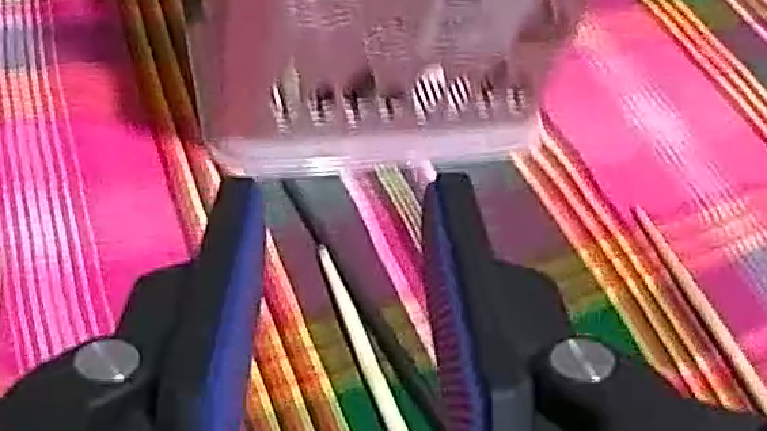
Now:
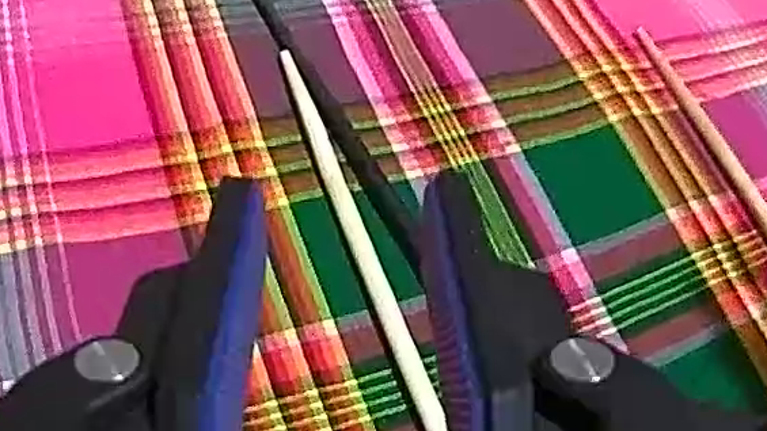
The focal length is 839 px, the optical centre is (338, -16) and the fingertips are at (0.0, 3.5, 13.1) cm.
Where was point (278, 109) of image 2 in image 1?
[320, 307]
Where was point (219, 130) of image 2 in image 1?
[270, 328]
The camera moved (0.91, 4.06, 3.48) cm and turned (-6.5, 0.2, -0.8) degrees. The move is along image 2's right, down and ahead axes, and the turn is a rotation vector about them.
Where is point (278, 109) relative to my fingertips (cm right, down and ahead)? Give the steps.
Match in image 1: (320, 307)
Lens distortion: too large to triangulate
Estimated depth ≈ 24.7 cm
Right of the camera = (x - centre x) * depth / focal length = (278 - 338) * 24.7 / 839 = -1.8 cm
Down from the camera = (y - centre y) * depth / focal length = (109 - (-16)) * 24.7 / 839 = 3.7 cm
Offset = (right, down, depth) - fingertips = (-1.8, 3.7, 24.7) - (0.0, 3.5, 13.1) = (-1.8, 0.2, 11.6) cm
Is that point where the fingertips would close? no
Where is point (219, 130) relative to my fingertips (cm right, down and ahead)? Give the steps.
Match in image 1: (270, 328)
Lens distortion: too large to triangulate
Estimated depth ≈ 23.8 cm
Right of the camera = (x - centre x) * depth / focal length = (219 - 338) * 23.8 / 839 = -3.4 cm
Down from the camera = (y - centre y) * depth / focal length = (130 - (-16)) * 23.8 / 839 = 4.1 cm
Offset = (right, down, depth) - fingertips = (-3.4, 4.1, 23.8) - (0.0, 3.5, 13.1) = (-3.4, 0.6, 10.7) cm
Is that point where the fingertips would close? no
